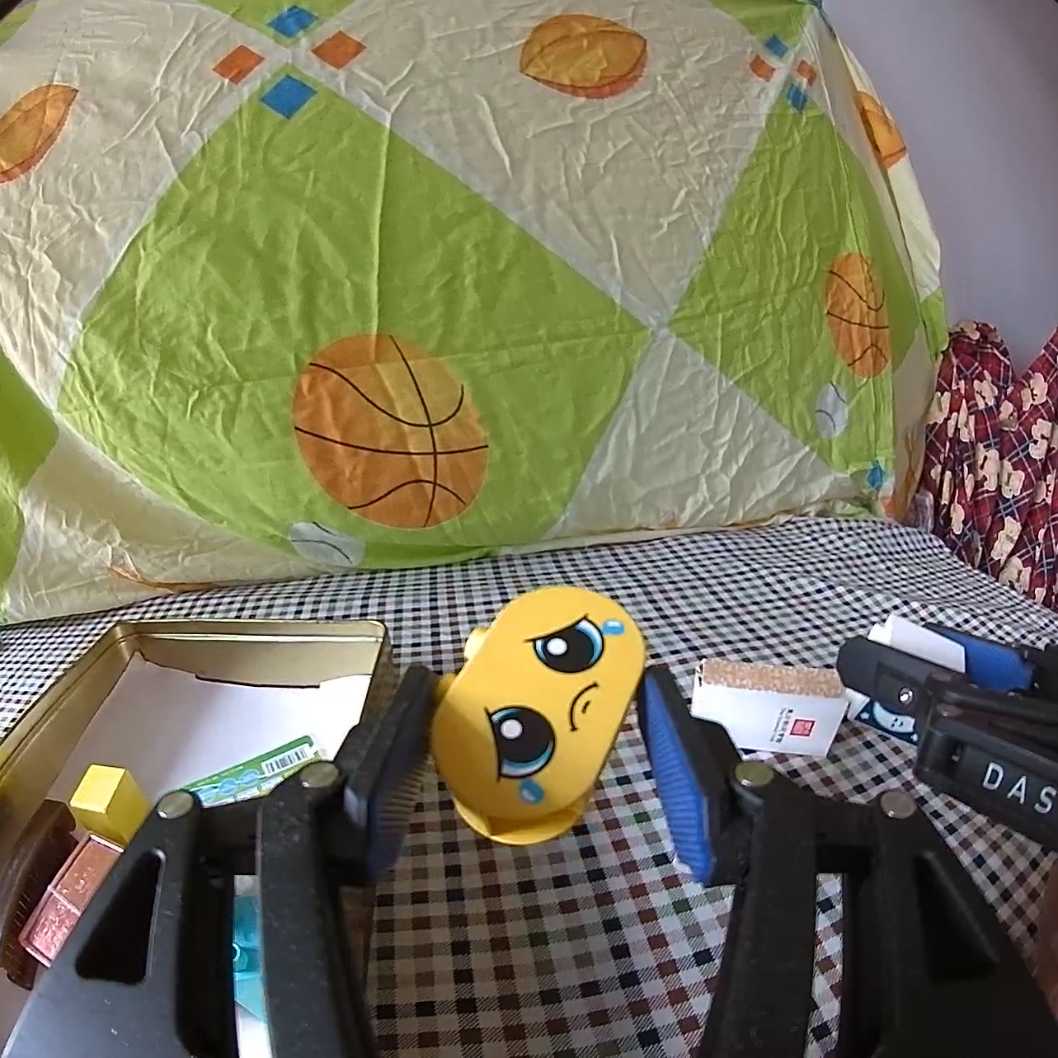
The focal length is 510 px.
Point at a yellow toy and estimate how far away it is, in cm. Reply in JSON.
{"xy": [525, 725], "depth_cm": 10.1}
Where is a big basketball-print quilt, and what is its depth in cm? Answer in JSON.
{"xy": [260, 281], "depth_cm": 29.6}
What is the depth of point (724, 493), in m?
0.488
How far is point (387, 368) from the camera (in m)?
0.354
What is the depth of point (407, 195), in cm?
31.0
